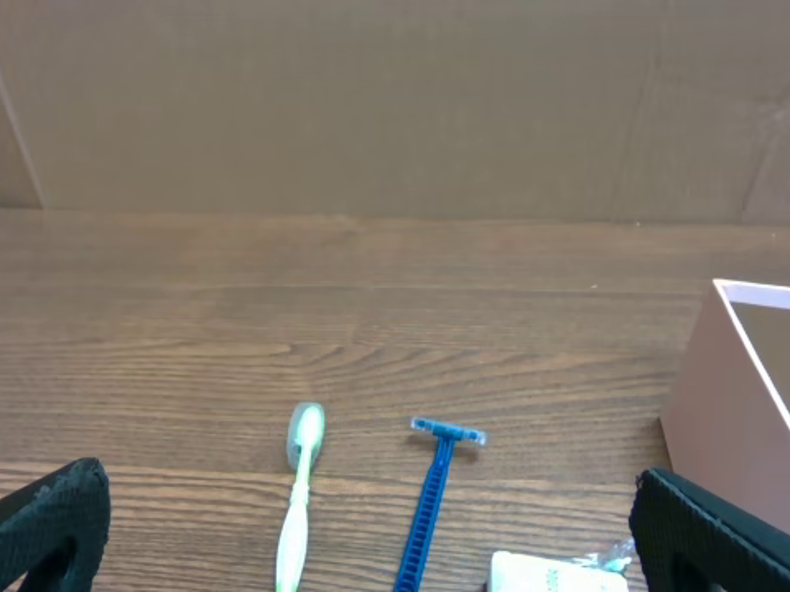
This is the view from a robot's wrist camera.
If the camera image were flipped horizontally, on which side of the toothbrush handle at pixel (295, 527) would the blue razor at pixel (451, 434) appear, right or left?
left

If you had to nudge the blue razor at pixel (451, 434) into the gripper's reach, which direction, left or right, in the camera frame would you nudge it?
left

